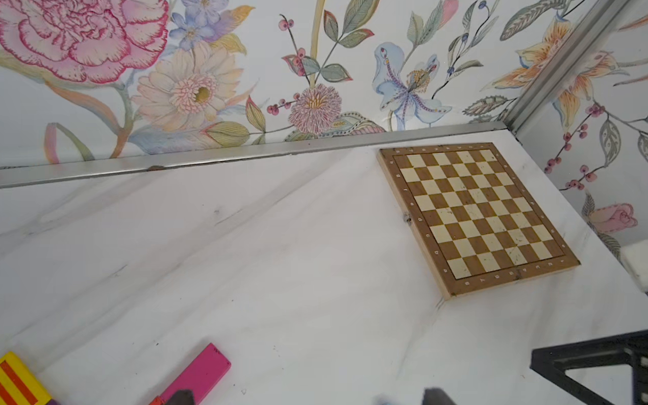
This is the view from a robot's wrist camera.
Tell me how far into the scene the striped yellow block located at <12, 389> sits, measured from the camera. Around 267 mm.
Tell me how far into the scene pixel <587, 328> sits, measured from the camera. Around 475 mm.
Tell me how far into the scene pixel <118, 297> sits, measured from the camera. Around 343 mm.
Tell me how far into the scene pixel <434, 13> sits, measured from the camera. Around 515 mm.
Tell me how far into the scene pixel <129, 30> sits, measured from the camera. Around 368 mm.
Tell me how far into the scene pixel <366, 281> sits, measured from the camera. Around 429 mm.
